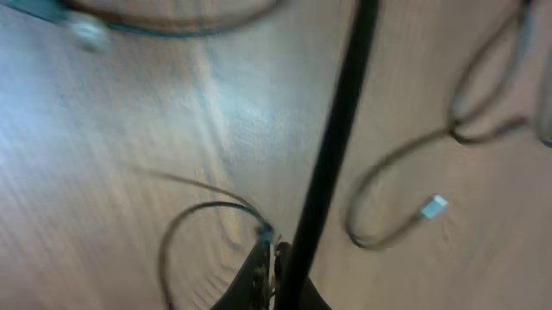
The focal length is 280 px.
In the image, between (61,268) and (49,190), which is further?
(61,268)

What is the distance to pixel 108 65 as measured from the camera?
0.483ft

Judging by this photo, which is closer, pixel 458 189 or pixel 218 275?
pixel 218 275

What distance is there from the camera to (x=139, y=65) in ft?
0.501

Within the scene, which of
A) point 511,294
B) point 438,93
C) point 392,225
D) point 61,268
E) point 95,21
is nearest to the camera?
point 95,21

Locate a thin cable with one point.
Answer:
(186, 214)

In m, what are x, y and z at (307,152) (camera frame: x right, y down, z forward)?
(0.024, -0.002, 0.226)

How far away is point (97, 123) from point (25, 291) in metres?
0.143

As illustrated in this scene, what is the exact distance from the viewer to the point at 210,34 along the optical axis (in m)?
0.157

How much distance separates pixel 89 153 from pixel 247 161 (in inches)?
3.96

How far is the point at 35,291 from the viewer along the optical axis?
20.0 centimetres

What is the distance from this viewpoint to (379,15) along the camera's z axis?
0.189 metres

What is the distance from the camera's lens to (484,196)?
373 millimetres

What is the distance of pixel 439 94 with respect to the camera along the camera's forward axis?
0.806ft

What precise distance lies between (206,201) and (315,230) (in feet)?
0.391

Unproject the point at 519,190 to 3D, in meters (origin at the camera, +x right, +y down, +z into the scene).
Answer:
(0.353, 0.051, 0.403)

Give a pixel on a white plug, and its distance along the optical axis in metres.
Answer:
[435, 207], 0.340 metres

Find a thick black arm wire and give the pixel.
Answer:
(335, 147)

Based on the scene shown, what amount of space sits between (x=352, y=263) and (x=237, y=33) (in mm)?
288

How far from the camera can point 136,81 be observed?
15.6 centimetres
